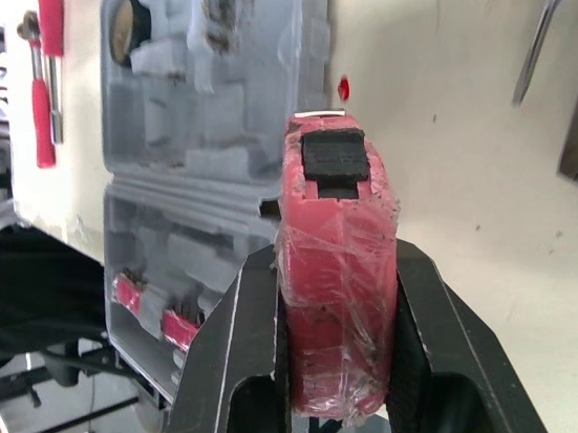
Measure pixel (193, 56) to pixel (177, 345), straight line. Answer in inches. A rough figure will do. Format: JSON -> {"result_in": 7}
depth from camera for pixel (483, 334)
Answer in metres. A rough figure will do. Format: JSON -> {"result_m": 0.06}
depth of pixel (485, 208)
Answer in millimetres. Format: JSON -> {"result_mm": 133}
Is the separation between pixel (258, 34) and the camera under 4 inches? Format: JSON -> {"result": false}
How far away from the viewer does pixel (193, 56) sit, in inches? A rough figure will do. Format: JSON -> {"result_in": 9}
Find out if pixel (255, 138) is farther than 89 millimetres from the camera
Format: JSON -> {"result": true}
